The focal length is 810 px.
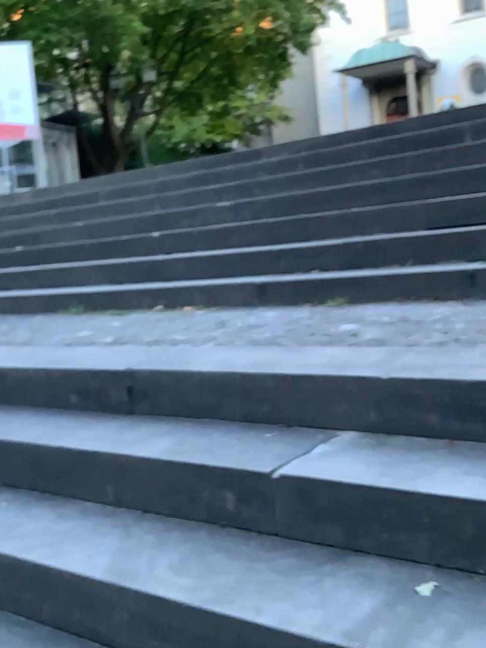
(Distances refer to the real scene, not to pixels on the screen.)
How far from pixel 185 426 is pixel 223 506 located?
1.39 feet

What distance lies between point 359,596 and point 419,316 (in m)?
1.51

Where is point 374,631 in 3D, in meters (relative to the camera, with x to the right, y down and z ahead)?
(0.22, 0.51, 1.40)

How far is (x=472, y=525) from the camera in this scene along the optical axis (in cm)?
155

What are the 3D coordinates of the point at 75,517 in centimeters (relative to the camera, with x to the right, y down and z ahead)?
(-43, 49, 212)

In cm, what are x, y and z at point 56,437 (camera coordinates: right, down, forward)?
(-54, 33, 240)

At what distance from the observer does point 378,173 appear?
4.87 meters

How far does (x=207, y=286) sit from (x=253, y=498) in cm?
276

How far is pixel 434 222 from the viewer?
4162 millimetres

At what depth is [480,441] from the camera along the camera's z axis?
1836 mm

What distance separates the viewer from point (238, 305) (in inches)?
163

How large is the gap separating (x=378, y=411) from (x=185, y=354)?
825mm

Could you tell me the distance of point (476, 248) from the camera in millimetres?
3737

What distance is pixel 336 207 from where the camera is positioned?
483cm

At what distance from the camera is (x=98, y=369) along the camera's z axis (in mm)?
2662

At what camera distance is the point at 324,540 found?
5.76 feet
